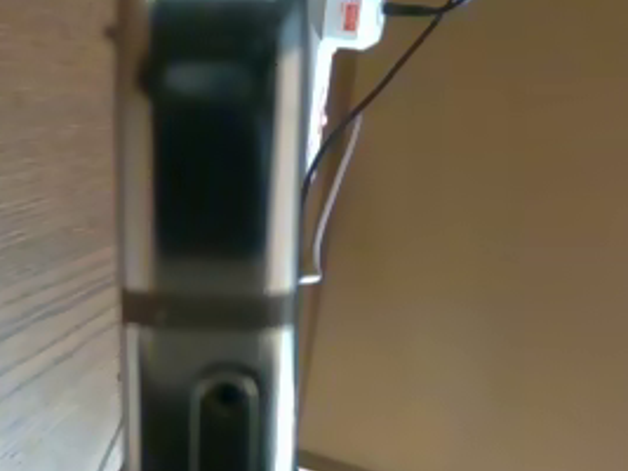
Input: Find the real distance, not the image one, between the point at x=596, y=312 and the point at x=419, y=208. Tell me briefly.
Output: Roughly 21.3 cm.
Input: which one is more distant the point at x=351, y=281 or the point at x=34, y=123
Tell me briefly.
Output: My answer is the point at x=351, y=281.
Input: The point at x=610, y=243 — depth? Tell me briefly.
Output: About 83.6 cm from the camera.
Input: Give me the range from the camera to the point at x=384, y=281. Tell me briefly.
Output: 90.4 cm or so.
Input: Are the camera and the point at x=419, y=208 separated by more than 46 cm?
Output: Yes.
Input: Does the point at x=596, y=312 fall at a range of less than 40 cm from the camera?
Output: No.
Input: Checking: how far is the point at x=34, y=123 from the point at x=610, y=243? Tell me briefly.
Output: 73.4 cm or so.
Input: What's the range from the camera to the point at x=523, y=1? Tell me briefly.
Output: Somewhere near 81.2 cm.
